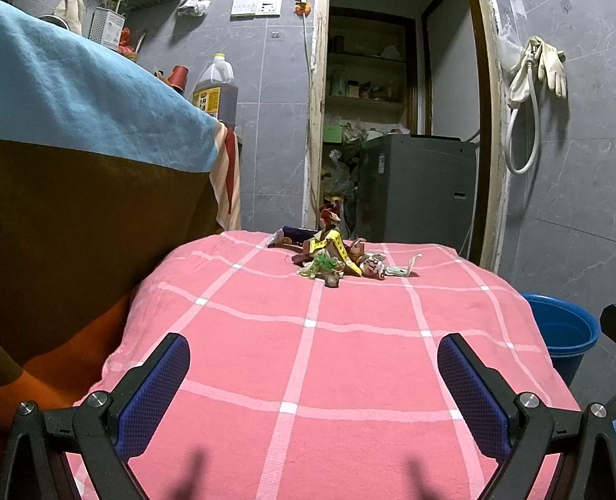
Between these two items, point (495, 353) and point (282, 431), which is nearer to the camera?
point (282, 431)

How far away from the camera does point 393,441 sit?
13.4cm

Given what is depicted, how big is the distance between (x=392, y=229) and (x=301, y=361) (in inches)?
46.63

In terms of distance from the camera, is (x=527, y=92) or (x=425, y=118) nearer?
(x=527, y=92)

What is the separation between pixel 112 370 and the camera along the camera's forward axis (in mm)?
179

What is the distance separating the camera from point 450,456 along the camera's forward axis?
11.9cm

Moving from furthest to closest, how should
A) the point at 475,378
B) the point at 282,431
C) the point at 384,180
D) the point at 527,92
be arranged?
1. the point at 384,180
2. the point at 527,92
3. the point at 282,431
4. the point at 475,378

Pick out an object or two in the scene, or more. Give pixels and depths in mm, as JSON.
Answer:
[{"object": "pink checked cloth", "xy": [309, 360], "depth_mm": 207}]

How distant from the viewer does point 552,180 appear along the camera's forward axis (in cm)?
74.5

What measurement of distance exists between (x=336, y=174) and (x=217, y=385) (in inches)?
71.55

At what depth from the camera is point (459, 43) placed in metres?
1.28

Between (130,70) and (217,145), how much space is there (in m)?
0.35

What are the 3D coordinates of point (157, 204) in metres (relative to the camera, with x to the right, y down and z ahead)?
(-0.198, -0.060, 0.351)

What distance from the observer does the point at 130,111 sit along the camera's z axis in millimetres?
238

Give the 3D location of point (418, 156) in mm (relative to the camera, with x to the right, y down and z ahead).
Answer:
(503, -427, 1241)

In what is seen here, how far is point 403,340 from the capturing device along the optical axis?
0.764 ft

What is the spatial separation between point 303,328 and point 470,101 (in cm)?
162.8

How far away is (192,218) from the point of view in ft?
1.70
